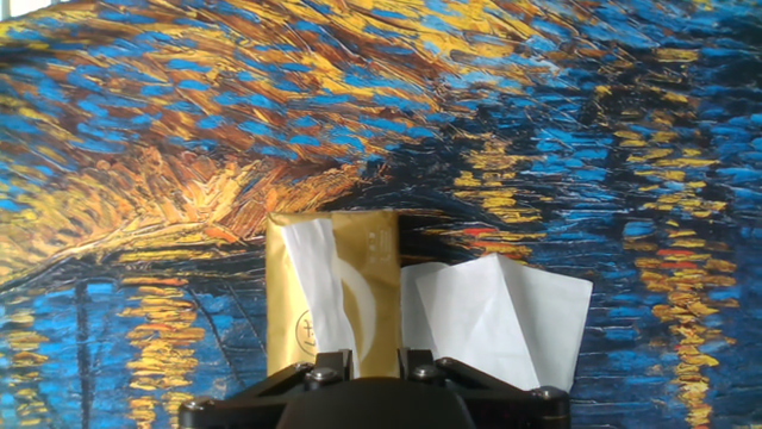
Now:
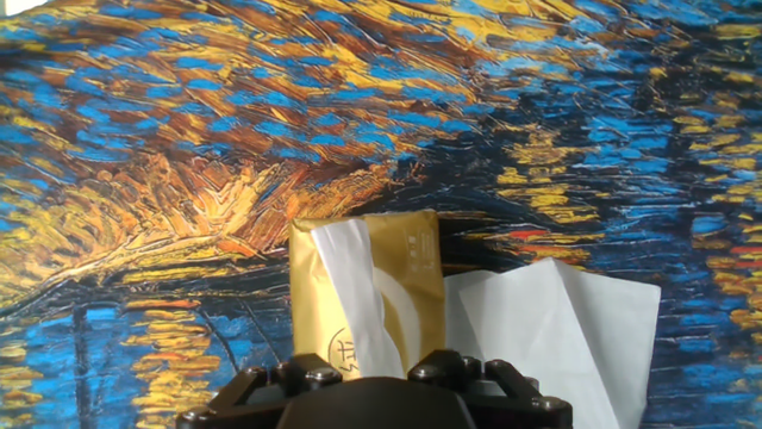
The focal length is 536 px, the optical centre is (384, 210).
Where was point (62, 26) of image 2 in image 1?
[64, 28]
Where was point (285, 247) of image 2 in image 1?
[263, 235]
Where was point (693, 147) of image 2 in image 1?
[630, 159]
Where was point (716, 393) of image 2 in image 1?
[635, 376]
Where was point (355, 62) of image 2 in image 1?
[331, 70]
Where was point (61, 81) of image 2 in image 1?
[63, 77]
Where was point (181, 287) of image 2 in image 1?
[171, 267]
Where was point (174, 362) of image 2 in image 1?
[164, 332]
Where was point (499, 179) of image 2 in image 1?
[456, 181]
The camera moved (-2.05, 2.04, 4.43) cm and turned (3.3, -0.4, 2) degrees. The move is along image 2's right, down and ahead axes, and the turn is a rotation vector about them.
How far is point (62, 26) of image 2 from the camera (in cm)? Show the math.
Match in image 1: (64, 28)
Lens distortion: small
Corrected for the turn = (64, 28) rotated by (-3.3, 0.4, -2) degrees = (69, 73)
Disparity in y = 73 − 26 = 47 px
Pixels from centre = 73 − 210 = -137 px
Depth = (focal length × move down − pixels from centre × move ahead) ÷ disparity = (536 × 2.04 − (-137) × 4.43) ÷ 47 = (1093.44 − (-606.91)) ÷ 47 = 1700.35 ÷ 47 = 36.2 cm
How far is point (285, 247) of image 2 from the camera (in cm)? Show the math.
Match in image 1: (263, 235)
Lens distortion: small
Corrected for the turn = (263, 235) rotated by (-3.3, 0.4, -2) degrees = (268, 270)
Disparity in y = 270 − 247 = 23 px
Pixels from centre = 270 − 210 = 60 px
Depth = (focal length × move down − pixels from centre × move ahead) ÷ disparity = (536 × 2.04 − 60 × 4.43) ÷ 23 = (1093.44 − 265.8) ÷ 23 = 827.64 ÷ 23 = 36.0 cm
